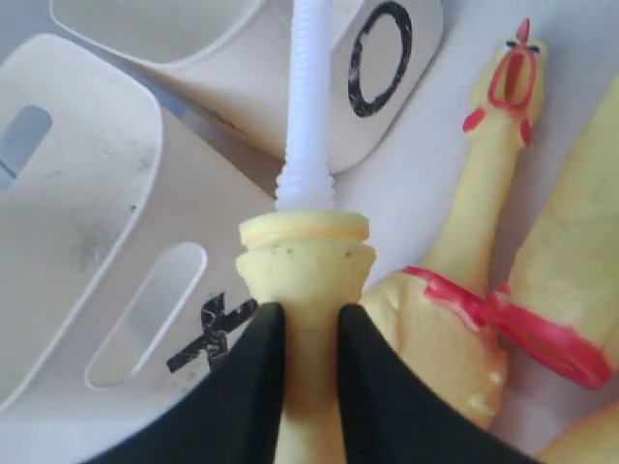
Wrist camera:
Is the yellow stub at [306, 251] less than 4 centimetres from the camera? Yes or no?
No.
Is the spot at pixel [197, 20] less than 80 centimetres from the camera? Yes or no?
Yes.
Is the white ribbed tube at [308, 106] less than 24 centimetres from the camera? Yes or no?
Yes.
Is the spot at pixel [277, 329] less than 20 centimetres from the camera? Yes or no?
Yes.
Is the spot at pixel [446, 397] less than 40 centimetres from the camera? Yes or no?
Yes.
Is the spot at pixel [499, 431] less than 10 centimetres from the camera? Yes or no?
No.
